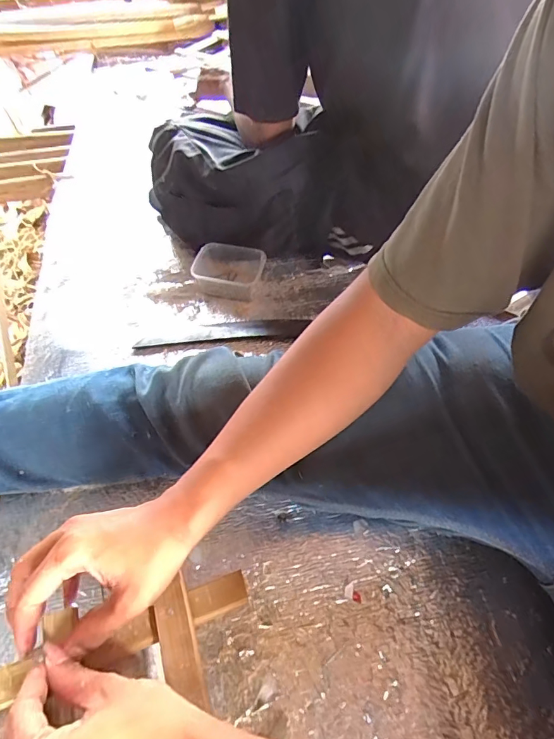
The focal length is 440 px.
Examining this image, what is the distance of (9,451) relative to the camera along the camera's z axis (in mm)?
498

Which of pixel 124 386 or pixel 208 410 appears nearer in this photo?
pixel 208 410

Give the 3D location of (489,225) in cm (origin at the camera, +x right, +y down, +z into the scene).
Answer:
(13.0, -8.8, 26.7)

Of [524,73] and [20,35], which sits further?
[20,35]

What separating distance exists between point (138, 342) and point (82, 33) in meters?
1.17

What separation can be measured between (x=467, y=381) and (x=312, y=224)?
40.1cm

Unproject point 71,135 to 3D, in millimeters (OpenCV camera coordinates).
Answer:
(-484, -549, 1023)

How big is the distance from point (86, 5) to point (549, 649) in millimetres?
1707

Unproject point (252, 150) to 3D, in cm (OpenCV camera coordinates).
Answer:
(-3.9, -34.6, 68.9)

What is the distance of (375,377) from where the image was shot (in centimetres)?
36.0

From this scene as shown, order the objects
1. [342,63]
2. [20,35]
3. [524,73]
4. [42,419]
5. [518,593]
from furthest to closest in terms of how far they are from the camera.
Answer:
[20,35] > [342,63] > [42,419] > [518,593] > [524,73]

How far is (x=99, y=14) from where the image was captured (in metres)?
1.20

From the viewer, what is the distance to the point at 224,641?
406mm

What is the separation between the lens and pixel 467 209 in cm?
27.1

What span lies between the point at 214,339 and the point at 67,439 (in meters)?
0.24

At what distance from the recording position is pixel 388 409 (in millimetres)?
382

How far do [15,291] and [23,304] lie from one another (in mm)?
74

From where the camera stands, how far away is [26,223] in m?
1.54

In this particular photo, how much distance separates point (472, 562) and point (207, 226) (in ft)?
1.95

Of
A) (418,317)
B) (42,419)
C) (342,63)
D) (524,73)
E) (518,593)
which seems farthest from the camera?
(342,63)

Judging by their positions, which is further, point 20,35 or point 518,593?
point 20,35

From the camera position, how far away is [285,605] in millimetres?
421

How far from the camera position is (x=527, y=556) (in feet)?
1.18
